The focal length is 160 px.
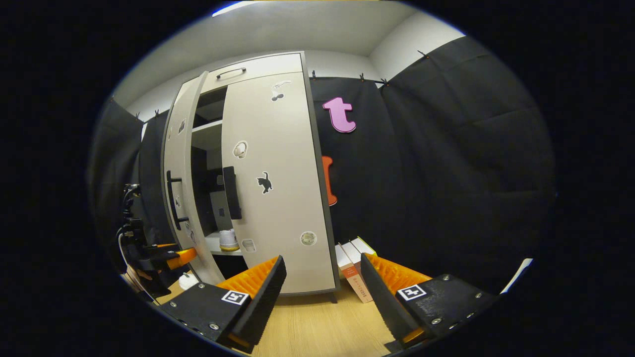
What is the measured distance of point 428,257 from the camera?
75.1 centimetres

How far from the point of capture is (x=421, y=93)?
2.175 feet

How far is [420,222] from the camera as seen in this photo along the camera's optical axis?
2.733ft

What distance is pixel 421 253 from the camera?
81.1 cm

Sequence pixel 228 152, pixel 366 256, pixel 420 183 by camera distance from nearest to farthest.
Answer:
pixel 366 256 → pixel 228 152 → pixel 420 183

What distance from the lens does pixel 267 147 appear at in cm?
38.2

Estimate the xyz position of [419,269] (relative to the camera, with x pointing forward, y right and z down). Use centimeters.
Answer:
(80.9, 74.8, 72.4)

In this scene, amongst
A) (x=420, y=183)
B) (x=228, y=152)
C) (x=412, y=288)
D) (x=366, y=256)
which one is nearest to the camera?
(x=412, y=288)

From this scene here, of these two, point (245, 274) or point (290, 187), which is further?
point (290, 187)

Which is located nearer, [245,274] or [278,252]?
[245,274]

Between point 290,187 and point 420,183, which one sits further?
point 420,183

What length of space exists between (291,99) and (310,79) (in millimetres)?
753

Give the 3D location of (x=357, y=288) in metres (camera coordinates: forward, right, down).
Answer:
(0.453, 0.150, 0.453)

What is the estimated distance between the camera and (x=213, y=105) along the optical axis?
48.4 centimetres

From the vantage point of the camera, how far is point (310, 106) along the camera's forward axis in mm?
395

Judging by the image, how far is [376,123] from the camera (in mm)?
939

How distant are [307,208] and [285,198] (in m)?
0.061

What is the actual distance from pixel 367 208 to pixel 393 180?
27.0cm

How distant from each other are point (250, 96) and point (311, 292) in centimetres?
73.0

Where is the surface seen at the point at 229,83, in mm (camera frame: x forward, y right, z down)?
(368, -298, -380)

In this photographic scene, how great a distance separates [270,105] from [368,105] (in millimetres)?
828

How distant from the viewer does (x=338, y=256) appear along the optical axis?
470mm

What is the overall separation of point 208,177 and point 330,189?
656 millimetres
